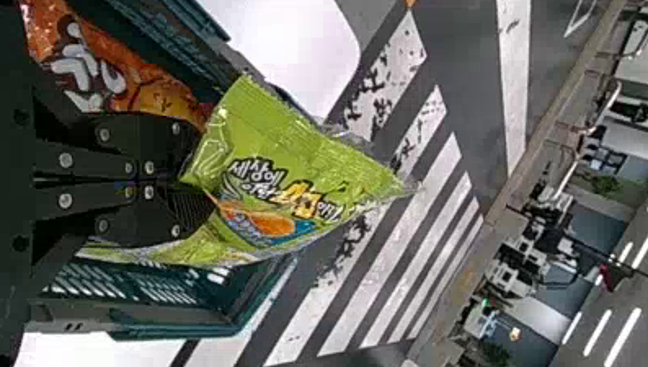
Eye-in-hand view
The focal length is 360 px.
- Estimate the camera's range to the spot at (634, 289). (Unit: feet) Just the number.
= 23.3
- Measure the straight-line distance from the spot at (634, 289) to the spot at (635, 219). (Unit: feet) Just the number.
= 13.8
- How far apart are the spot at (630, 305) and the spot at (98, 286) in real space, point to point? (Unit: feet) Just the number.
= 30.1
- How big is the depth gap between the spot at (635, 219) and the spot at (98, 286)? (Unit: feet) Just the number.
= 32.2
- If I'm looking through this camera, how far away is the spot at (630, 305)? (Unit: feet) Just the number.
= 22.0
